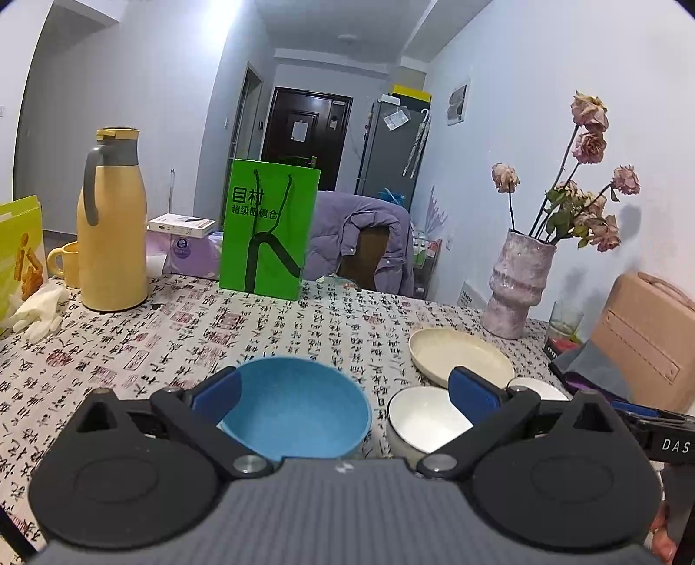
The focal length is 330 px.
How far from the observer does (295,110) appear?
4359 mm

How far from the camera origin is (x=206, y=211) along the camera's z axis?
9.904 ft

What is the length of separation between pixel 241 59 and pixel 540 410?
12.229 feet

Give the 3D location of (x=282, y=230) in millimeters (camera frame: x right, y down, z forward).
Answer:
(-127, -119, 637)

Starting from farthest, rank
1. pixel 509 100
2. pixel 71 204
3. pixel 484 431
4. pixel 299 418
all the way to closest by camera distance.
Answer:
pixel 71 204 > pixel 509 100 > pixel 299 418 > pixel 484 431

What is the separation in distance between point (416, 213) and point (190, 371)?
109.39 inches

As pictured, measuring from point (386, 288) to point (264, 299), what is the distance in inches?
30.14

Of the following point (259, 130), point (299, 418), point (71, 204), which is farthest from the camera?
point (259, 130)

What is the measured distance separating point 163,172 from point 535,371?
3.058 metres

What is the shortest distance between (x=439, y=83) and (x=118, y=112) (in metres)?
3.145

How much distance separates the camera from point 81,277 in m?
0.441

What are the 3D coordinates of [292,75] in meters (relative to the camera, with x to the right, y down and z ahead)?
(-0.802, -3.241, 4.107)

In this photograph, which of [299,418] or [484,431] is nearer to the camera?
[484,431]

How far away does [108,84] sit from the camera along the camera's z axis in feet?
6.786

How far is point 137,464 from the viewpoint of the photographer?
0.050 m

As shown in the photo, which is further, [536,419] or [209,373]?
[209,373]

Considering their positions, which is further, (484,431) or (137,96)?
(137,96)

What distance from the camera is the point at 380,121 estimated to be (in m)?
2.884

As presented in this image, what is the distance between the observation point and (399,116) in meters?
2.858

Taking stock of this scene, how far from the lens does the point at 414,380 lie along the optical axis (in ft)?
1.611

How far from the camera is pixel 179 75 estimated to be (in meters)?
2.168

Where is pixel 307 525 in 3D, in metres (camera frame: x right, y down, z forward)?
(-0.006, 0.039, 0.043)

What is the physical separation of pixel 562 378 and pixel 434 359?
27.4cm
